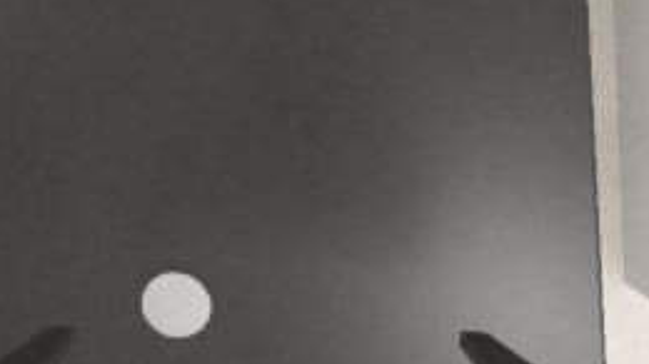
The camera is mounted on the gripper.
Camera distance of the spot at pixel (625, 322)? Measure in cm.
85.5 centimetres

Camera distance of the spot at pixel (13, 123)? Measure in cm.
14.9 centimetres

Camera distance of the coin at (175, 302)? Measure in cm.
15.9 centimetres

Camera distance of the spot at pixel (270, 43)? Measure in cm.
14.8 centimetres

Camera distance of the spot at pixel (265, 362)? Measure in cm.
16.6 centimetres

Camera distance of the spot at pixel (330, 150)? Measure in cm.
15.4 centimetres

